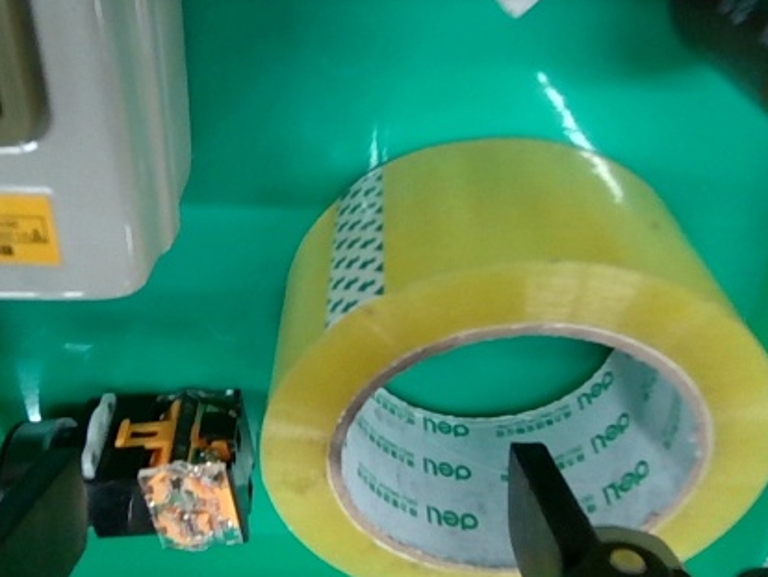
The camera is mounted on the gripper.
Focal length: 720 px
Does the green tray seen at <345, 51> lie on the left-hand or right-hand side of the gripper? right
